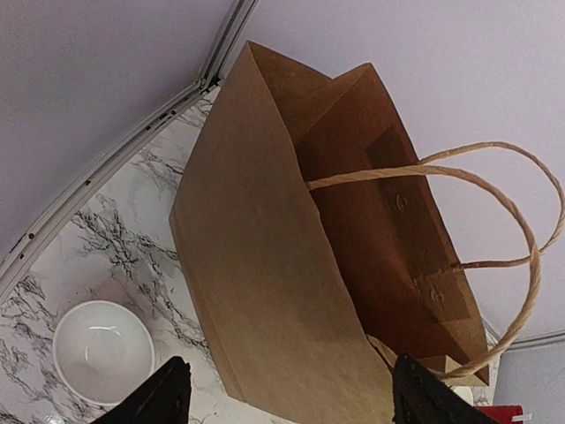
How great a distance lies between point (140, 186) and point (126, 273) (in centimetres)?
12.8

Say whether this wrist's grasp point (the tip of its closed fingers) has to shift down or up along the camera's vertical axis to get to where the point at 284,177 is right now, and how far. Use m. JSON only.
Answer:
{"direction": "up", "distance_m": 0.073}

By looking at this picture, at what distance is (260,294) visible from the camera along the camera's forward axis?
0.645 ft

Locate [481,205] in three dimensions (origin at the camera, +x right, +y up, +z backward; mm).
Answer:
(385, 25, -508)

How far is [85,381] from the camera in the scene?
0.808 ft

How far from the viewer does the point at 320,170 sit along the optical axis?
0.267 m

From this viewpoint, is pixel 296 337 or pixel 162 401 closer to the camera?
pixel 162 401

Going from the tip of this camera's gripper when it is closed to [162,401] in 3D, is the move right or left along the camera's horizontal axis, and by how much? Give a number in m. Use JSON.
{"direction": "left", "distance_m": 0.037}

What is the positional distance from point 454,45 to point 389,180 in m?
0.306

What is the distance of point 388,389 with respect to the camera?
0.119 m

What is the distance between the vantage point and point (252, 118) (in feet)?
0.532

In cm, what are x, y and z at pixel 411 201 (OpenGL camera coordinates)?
(8.9, 1.2, -20.1)

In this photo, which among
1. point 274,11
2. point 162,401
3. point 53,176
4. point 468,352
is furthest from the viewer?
point 274,11

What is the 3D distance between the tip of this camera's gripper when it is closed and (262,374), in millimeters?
161

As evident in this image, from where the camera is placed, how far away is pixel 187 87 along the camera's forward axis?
54.1 centimetres

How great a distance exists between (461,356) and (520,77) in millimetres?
406

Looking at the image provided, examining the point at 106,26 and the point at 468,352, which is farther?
the point at 106,26

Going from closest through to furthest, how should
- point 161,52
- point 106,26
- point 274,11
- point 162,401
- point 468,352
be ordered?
point 162,401 < point 468,352 < point 106,26 < point 161,52 < point 274,11

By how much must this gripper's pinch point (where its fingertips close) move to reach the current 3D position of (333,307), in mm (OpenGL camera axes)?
(21, 10, -44)

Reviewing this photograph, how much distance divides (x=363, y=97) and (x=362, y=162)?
0.172 ft

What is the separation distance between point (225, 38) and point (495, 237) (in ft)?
2.225

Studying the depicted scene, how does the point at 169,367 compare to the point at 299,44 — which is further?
the point at 299,44

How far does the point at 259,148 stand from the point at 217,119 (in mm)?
60

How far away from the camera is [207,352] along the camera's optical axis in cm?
36.1

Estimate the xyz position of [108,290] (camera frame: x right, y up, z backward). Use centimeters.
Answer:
(-23.0, -9.2, -32.6)

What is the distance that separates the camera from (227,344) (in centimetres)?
28.9

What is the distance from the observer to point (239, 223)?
0.660ft
